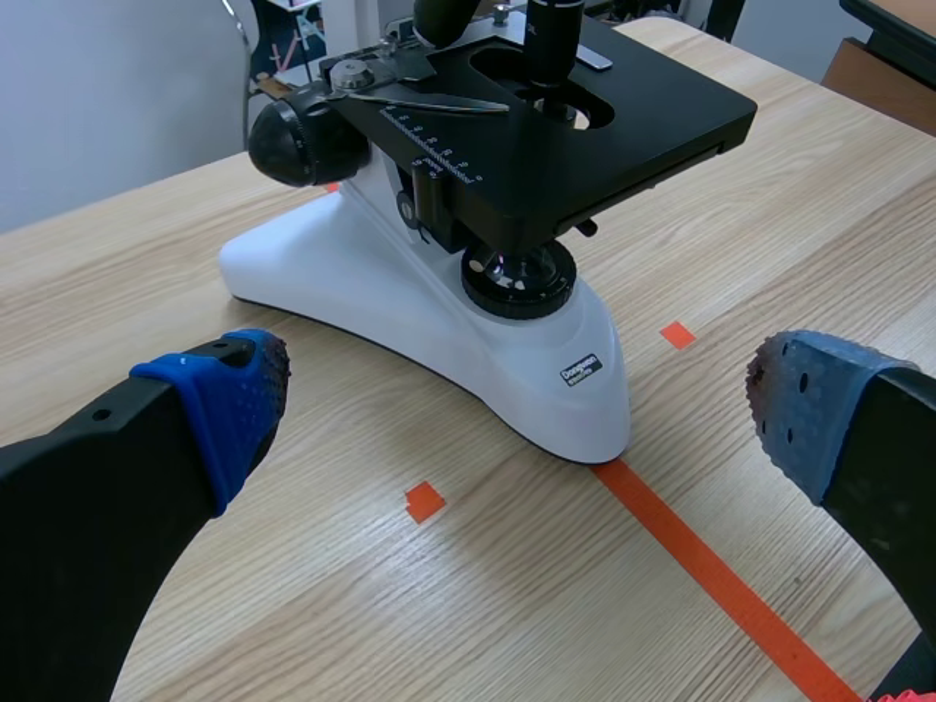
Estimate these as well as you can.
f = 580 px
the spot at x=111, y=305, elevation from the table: 0 cm
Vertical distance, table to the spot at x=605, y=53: 19 cm
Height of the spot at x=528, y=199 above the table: 19 cm
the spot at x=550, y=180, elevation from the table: 19 cm
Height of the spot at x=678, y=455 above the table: 0 cm
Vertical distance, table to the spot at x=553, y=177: 19 cm
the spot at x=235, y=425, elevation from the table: 22 cm
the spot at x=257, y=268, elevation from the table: 4 cm
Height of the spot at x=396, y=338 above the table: 3 cm
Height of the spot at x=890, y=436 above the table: 24 cm
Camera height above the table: 31 cm
